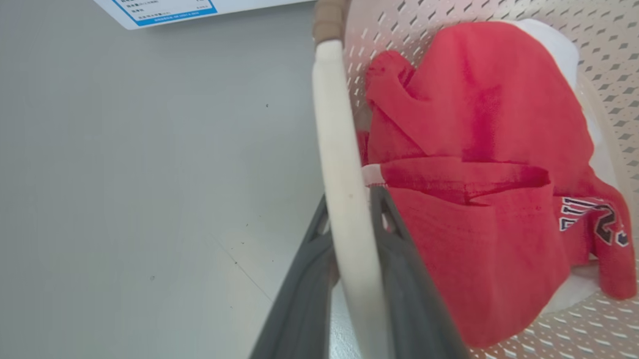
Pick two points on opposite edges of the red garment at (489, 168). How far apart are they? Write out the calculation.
True size ≈ 17.3 cm
Opposite edges: (432, 44), (550, 298)
Size in the image = √((550 − 432)² + (298 − 44)²) = 280 px
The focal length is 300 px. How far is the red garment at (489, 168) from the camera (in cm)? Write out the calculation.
Depth = focal length × true size / size in the image = 300 × 17.3 / 280 = 18.5 cm
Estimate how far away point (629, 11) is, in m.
0.207
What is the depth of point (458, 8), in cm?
19.0
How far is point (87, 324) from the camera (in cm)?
23.0
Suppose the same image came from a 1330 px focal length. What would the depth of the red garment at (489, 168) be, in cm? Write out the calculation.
Depth = focal length × true size / size in the image = 1330 × 17.3 / 280 = 82.2 cm
